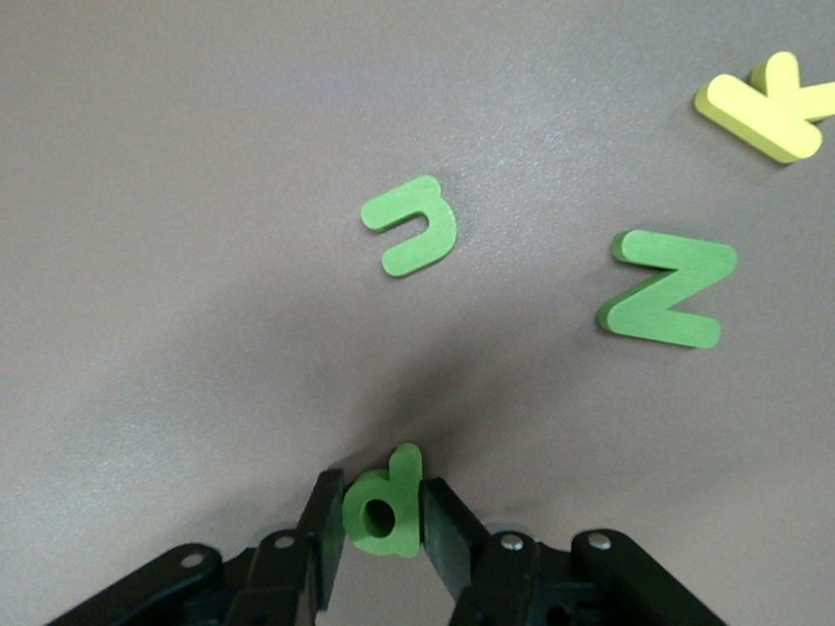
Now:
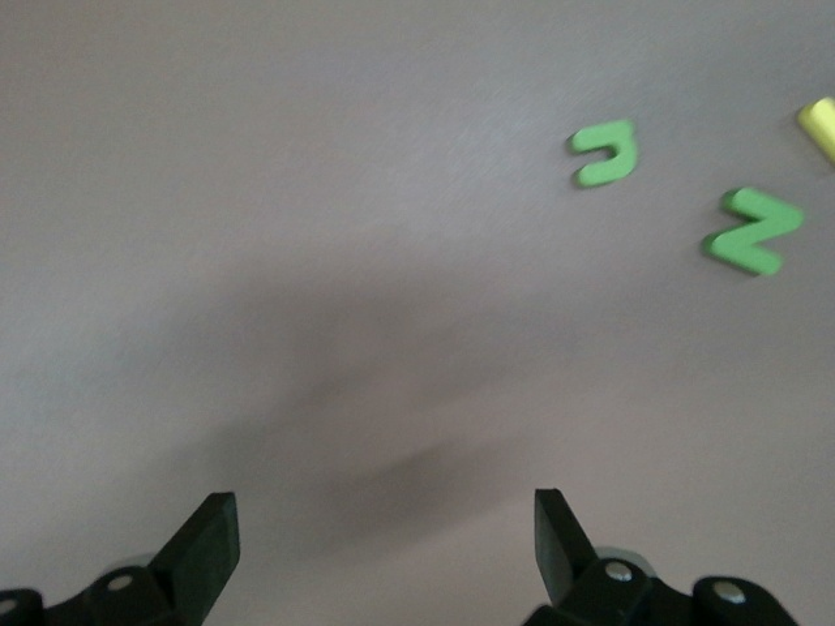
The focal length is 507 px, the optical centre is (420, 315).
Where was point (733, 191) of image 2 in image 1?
[620, 236]
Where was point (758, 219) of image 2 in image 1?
[669, 271]
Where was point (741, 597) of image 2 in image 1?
on the gripper
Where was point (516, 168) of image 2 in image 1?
[300, 271]
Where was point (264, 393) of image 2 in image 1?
out of view
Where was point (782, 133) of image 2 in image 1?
[677, 135]
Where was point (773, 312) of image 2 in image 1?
[734, 395]
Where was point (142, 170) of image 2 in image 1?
out of view
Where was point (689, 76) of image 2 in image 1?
[515, 86]
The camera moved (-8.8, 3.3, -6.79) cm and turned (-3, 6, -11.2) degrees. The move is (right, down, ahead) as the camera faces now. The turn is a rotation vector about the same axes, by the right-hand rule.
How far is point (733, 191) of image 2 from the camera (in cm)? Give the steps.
In image 1: (620, 236)
Lens distortion: small
Corrected for the turn = (620, 236) rotated by (3, -6, 11.2) degrees = (576, 246)
Parallax in x = 576 − 733 = -157 px
Pixels from centre = 576 − 420 = 156 px
Depth = (focal length × move right − pixels from centre × move ahead) / parallax = (507 × (-8.8) − 156 × (-6.79)) / (-157) = (-4461.6 − (-1059.24)) / (-157) = -3402.36 / (-157) = 21.7 cm
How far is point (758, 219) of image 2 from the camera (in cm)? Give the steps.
In image 1: (669, 271)
Lens distortion: small
Corrected for the turn = (669, 271) rotated by (3, -6, 11.2) degrees = (613, 289)
Parallax in x = 613 − 758 = -145 px
Pixels from centre = 613 − 420 = 193 px
Depth = (focal length × move right − pixels from centre × move ahead) / parallax = (507 × (-8.8) − 193 × (-6.79)) / (-145) = (-4461.6 − (-1310.47)) / (-145) = -3151.13 / (-145) = 21.7 cm
